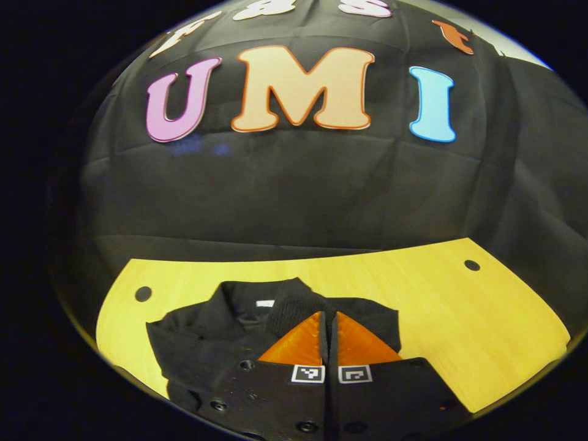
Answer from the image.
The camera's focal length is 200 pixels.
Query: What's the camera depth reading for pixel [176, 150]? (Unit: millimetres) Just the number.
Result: 449
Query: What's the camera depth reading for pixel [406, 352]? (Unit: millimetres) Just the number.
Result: 192
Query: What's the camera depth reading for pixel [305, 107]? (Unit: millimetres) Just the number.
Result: 389
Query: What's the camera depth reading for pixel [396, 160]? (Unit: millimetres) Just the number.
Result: 409
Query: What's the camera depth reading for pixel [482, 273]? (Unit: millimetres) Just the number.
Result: 306
